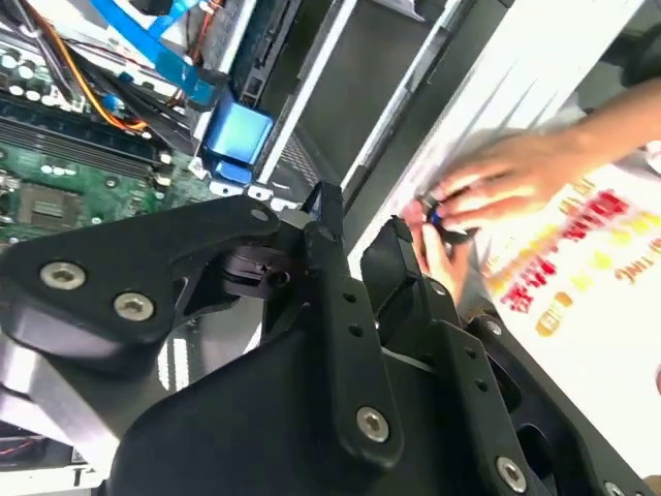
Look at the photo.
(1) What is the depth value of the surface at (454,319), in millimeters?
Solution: 113 mm
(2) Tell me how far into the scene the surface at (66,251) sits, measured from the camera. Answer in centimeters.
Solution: 6.9 cm
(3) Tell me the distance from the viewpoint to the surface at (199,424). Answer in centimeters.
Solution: 5.9 cm
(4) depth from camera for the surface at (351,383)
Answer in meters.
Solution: 0.068 m
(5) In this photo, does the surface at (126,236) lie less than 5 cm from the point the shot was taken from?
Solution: Nope
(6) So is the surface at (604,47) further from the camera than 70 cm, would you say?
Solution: Nope
